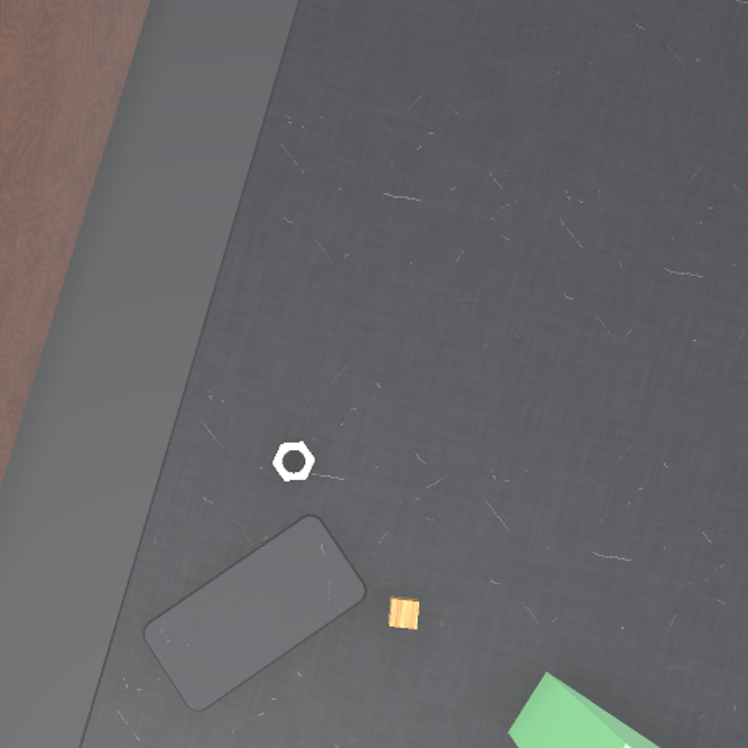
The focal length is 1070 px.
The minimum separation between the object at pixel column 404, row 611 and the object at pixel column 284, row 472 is 10.1 centimeters.
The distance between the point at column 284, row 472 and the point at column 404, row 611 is 12.5 centimeters.
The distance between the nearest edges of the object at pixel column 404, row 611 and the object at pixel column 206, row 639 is 1.7 centimeters.
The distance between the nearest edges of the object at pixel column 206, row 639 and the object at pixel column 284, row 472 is 2.5 centimeters.
